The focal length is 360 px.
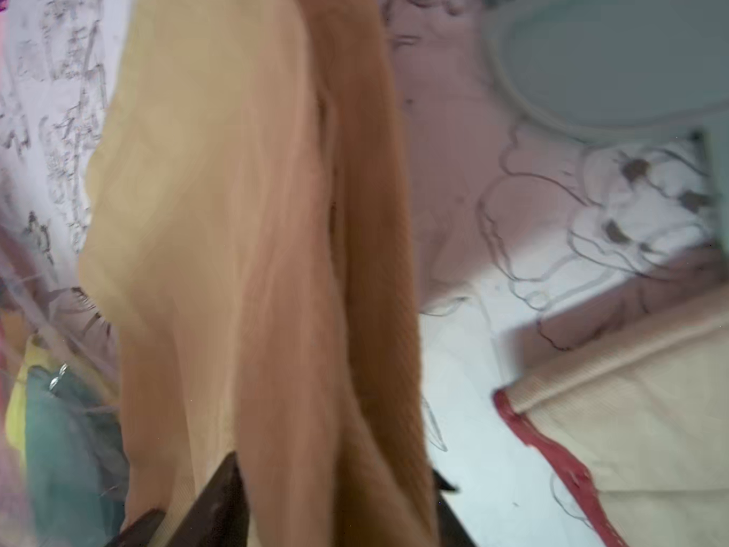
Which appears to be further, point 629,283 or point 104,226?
point 104,226

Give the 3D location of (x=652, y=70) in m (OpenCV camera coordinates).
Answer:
(0.082, -0.055, 0.116)

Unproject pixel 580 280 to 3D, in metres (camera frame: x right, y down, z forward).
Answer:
(0.074, 0.002, 0.138)

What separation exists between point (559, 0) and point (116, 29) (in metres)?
0.274

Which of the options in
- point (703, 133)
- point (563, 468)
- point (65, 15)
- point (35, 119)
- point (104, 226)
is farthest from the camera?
point (35, 119)

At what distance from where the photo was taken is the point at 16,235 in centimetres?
39.7

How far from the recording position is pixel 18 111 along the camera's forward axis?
1.090 feet

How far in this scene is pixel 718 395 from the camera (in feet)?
0.376

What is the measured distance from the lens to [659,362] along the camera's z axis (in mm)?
118

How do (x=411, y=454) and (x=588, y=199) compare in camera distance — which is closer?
(x=411, y=454)

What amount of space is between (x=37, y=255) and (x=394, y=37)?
18.30 inches

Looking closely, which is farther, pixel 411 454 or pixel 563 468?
pixel 563 468

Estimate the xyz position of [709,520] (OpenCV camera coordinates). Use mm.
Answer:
(104, 70, 127)

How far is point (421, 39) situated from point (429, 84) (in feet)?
0.054

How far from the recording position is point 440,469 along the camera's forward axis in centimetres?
18.1

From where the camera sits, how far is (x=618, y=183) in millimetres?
128

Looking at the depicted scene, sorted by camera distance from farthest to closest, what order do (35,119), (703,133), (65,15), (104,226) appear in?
(35,119), (65,15), (104,226), (703,133)

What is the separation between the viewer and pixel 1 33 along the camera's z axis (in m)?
0.339

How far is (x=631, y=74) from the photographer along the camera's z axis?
118 mm

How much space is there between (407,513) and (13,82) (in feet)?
1.658

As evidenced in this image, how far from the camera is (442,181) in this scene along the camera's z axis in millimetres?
153

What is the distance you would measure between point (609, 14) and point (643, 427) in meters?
0.117

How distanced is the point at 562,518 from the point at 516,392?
0.062 meters
